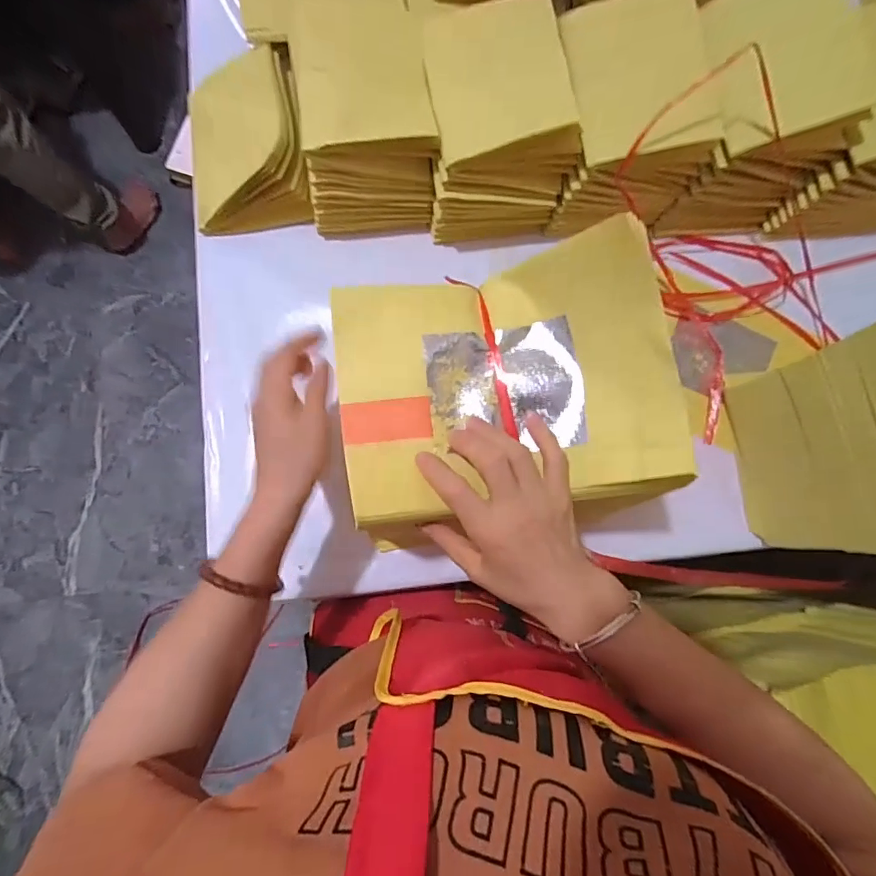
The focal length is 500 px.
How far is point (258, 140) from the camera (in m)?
0.465
